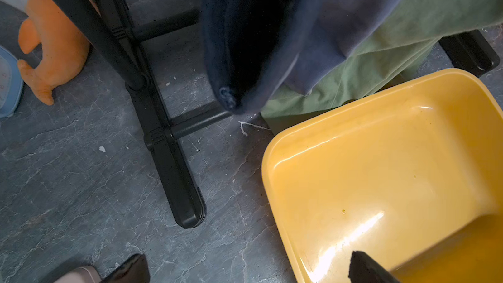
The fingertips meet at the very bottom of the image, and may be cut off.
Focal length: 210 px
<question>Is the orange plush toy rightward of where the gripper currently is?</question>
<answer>no</answer>
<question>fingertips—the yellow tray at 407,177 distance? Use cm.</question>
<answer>33.8 centimeters</answer>
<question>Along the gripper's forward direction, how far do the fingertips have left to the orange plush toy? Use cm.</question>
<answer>25.2 centimeters</answer>
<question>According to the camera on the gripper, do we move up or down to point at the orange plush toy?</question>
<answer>up</answer>
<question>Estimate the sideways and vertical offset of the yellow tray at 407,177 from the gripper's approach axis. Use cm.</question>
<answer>right by 24.8 centimeters and down by 9.6 centimeters</answer>
